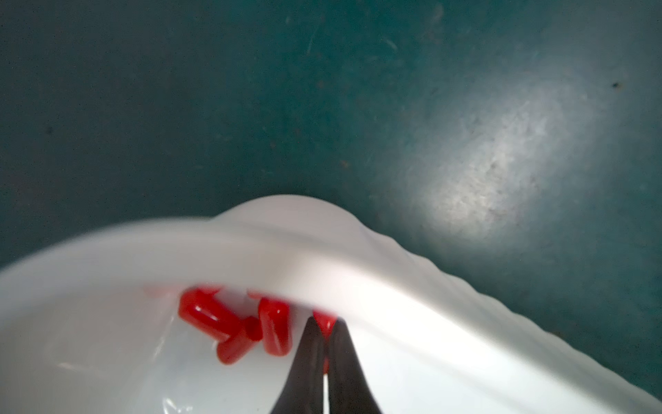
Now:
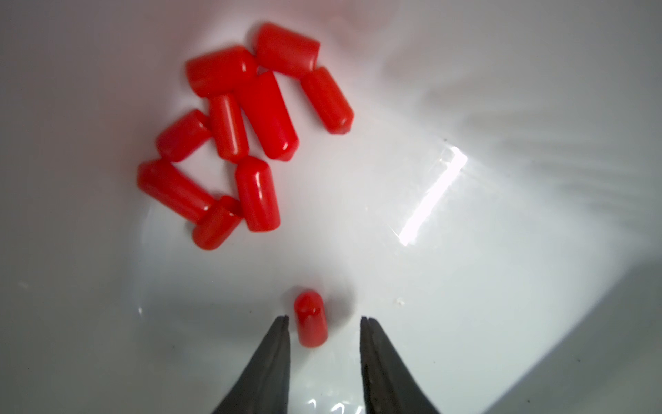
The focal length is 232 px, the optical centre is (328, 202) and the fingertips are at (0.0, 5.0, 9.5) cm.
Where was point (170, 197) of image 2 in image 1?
[204, 323]
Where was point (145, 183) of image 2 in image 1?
[186, 312]
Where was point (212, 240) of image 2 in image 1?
[232, 357]
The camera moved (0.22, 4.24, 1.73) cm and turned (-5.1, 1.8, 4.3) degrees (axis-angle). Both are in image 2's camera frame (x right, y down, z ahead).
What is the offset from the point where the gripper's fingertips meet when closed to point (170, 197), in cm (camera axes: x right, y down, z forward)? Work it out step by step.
In image 1: (204, 323)
Lens distortion: small, but non-square pixels can throw off triangulation
Estimated depth ≈ 7.8 cm
Right of the camera = (x − centre x) × depth / focal length = (170 − 328) × 7.8 / 232 = -5.3 cm
Down from the camera = (y − centre y) × depth / focal length = (197 − 202) × 7.8 / 232 = -0.2 cm
From the fingertips = (right, down, depth) − fingertips = (-5.3, -0.2, 7.8) − (0.0, 5.0, 9.5) = (-5.3, -5.2, -1.7) cm
Between the fingers? no
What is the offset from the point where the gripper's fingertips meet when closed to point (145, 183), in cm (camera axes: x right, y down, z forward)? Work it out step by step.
In image 1: (186, 312)
Lens distortion: small
Without the rotation = (186, 312) rotated by (5.1, -1.8, -4.3) degrees = (189, 300)
Shift in y = 300 − 183 = 117 px
Pixels from centre = 300 − 202 = 98 px
Depth = (focal length × move down − pixels from centre × move ahead) / shift = (232 × 4.24 − 98 × 1.73) / 117 = (983.68 − 169.54) / 117 = 814.14 / 117 = 7.0 cm
Right of the camera = (x − centre x) × depth / focal length = (145 − 328) × 7.0 / 232 = -5.5 cm
Down from the camera = (y − centre y) × depth / focal length = (183 − 202) × 7.0 / 232 = -0.6 cm
From the fingertips = (right, down, depth) − fingertips = (-5.5, -0.6, 7.0) − (0.0, 5.0, 9.5) = (-5.5, -5.6, -2.5) cm
Between the fingers? no
